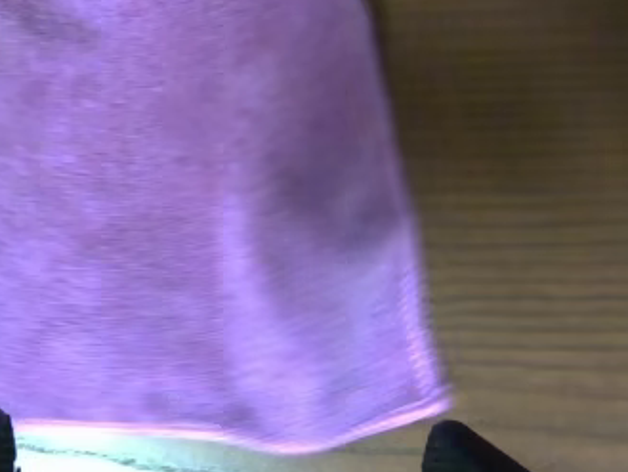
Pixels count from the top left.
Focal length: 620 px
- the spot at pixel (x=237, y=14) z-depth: 19.1 cm
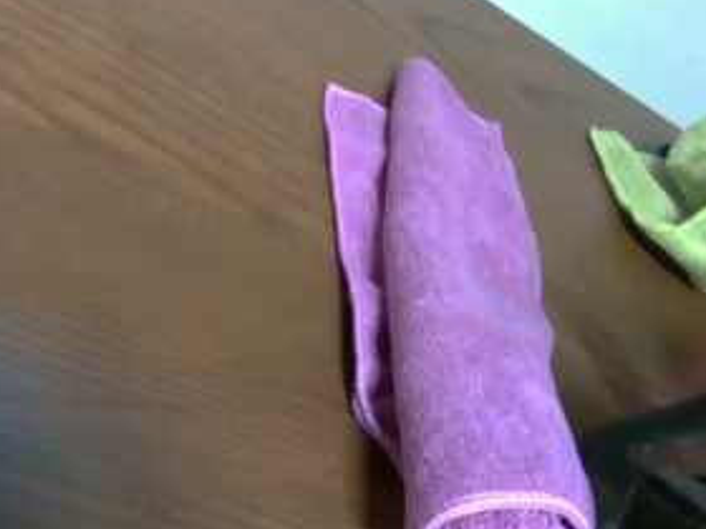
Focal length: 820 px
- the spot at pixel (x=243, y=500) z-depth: 26.5 cm
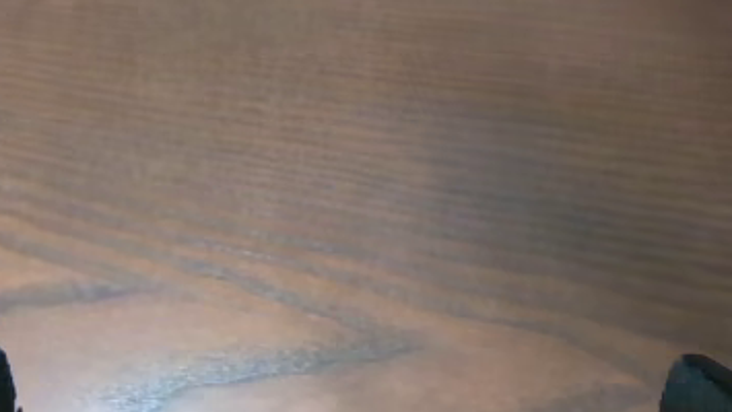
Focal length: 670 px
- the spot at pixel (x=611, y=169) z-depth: 25.9 cm
